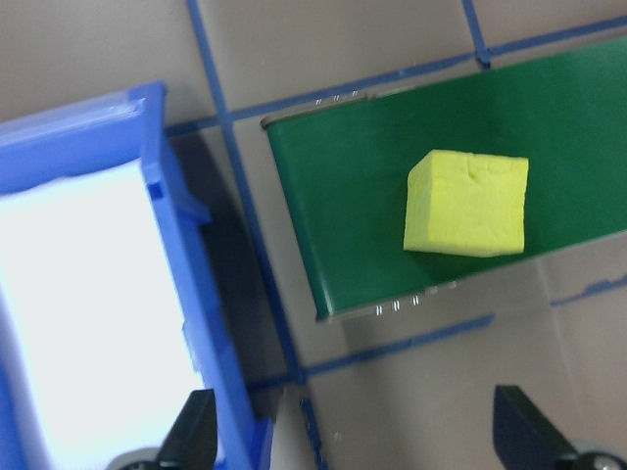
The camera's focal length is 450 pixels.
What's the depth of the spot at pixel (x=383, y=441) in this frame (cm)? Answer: Maybe 39.2 cm.
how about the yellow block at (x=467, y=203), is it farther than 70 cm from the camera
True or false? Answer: false
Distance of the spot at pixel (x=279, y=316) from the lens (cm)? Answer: Roughly 39.2 cm from the viewpoint.
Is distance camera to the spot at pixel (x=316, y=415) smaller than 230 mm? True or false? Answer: false
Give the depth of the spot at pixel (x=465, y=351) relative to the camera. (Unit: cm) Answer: It's 39.8 cm away.
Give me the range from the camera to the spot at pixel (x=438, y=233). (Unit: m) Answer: It's 0.293 m away.
